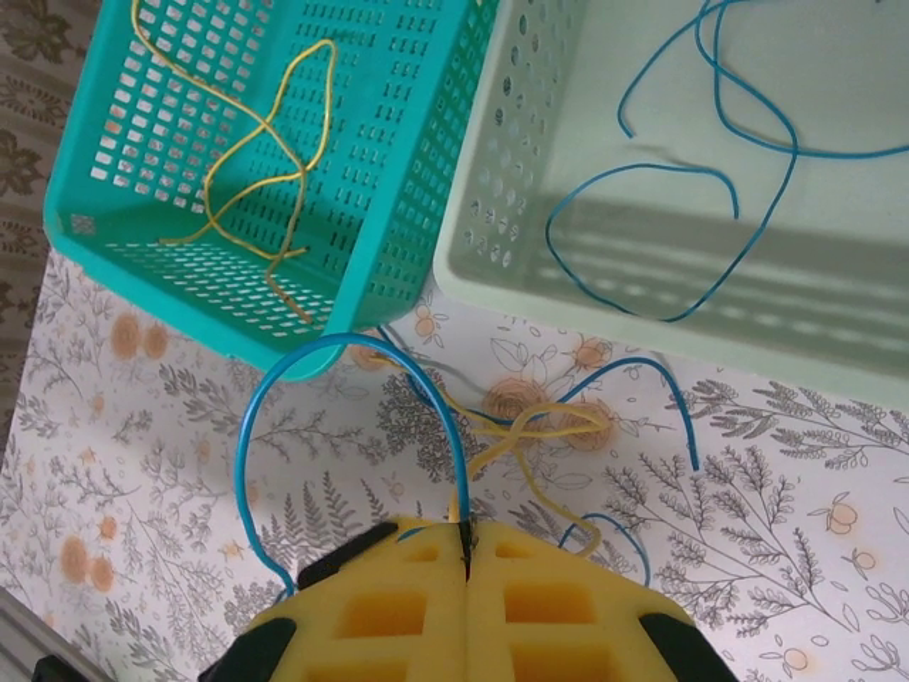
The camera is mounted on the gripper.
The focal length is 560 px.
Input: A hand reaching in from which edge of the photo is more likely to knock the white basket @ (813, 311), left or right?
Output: right
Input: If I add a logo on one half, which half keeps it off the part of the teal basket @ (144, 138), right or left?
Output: right
